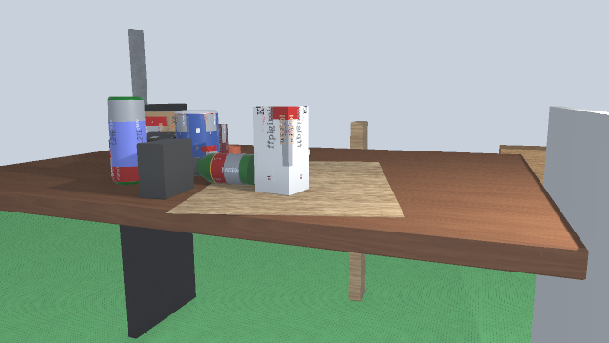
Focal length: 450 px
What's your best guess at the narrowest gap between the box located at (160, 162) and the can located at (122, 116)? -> 0.062 m.
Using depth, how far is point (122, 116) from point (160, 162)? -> 0.144 m.
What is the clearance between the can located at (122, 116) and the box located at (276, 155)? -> 0.198 m.
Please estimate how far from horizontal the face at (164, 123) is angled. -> 90°.
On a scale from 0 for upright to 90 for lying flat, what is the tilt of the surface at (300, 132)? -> 0°.
